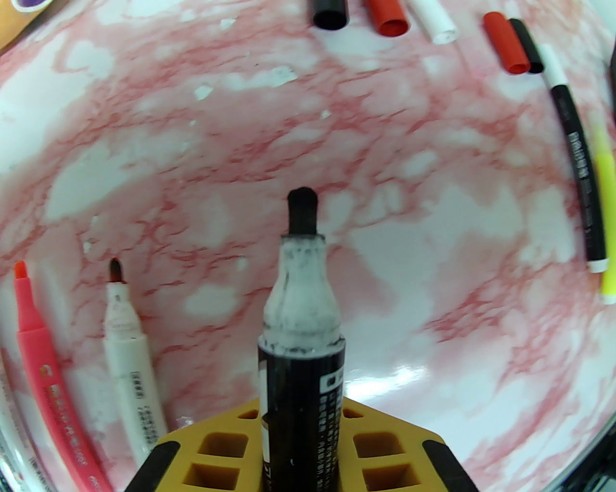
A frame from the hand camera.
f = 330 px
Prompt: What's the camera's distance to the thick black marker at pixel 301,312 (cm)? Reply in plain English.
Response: The camera is separated from the thick black marker at pixel 301,312 by 4.9 centimeters.

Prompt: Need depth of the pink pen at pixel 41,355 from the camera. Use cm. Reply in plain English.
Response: The picture puts the pink pen at pixel 41,355 at a depth of 8.4 centimeters.

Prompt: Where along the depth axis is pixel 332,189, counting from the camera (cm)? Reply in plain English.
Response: By my estimate, pixel 332,189 is 11.1 centimeters from the camera.

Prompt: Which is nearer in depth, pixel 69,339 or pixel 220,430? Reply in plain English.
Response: Comparing how far pixel 69,339 and pixel 220,430 are from the camera, the nearer is pixel 220,430.

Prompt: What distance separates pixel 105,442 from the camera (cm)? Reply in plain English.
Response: Pixel 105,442 sits 9.4 centimeters from the camera.

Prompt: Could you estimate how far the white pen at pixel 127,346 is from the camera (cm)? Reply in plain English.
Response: Relative to the camera, the white pen at pixel 127,346 sits at a depth of 8.6 centimeters.

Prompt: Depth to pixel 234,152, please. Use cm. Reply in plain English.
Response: The distance from the camera to pixel 234,152 is 10.7 centimeters.

